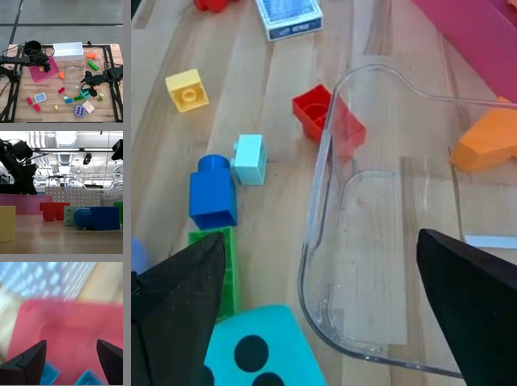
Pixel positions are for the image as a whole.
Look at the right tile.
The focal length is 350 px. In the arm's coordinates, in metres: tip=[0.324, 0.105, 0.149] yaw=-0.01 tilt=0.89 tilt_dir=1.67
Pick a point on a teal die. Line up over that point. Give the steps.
Teal die: pixel (261, 345)
Spot straight below the gripper: (340, 330)
Offset right in the picture ≈ -0.039 m
Offset up in the picture ≈ -0.018 m
Picture right, in the arm's axes = (cos(yaw), sin(yaw)) = (cos(-0.01), sin(-0.01)) = (1.000, -0.010)
Picture up, in the arm's axes = (-sin(yaw), cos(yaw)) = (0.010, 1.000)
Move = offset right × picture right + offset up × picture up = -0.039 × (1.000, -0.010) + (-0.018) × (0.010, 1.000) = (-0.039, -0.018) m
Target = tip + move = (0.324, 0.105) + (-0.039, -0.018) = (0.285, 0.087) m
Length of the move = √((-0.039)² + (-0.018)²) = 0.043 m
Lined up before moving (within 0.02 m)? 0.043 ≥ 0.02, so no
